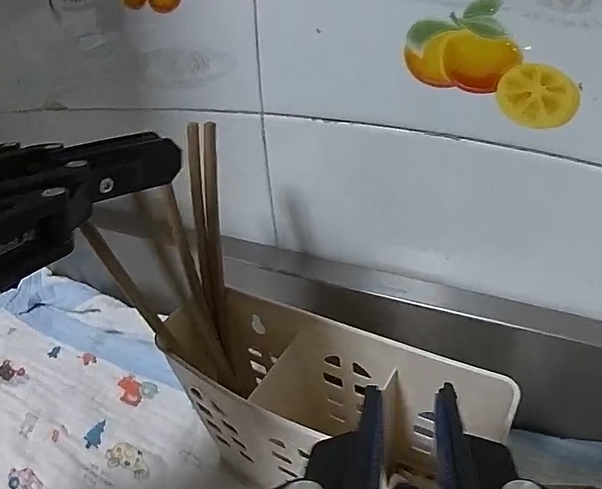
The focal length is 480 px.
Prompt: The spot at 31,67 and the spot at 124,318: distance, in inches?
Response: Just about 11.0 inches.

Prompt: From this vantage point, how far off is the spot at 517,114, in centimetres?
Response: Roughly 23.8 centimetres.

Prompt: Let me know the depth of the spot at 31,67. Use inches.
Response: Looks like 16.5 inches.

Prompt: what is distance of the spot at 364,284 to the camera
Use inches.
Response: Maybe 13.2 inches.

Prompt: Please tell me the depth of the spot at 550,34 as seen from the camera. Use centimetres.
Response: About 20.5 centimetres from the camera.

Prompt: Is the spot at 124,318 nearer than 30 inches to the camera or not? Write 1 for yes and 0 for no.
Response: 1

